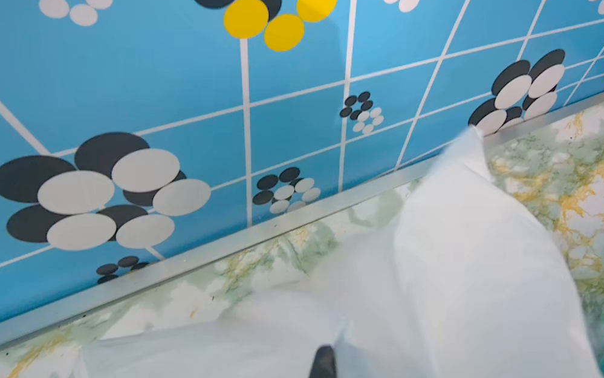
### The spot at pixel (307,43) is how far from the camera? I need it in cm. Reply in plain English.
That's 32.5 cm.

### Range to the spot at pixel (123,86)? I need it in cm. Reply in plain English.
It's roughly 29.9 cm from the lens.

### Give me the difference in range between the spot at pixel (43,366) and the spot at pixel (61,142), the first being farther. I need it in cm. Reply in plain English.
About 10.5 cm further away.

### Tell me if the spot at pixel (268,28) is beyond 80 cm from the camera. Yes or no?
no

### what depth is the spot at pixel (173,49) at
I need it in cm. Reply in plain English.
28.8 cm.

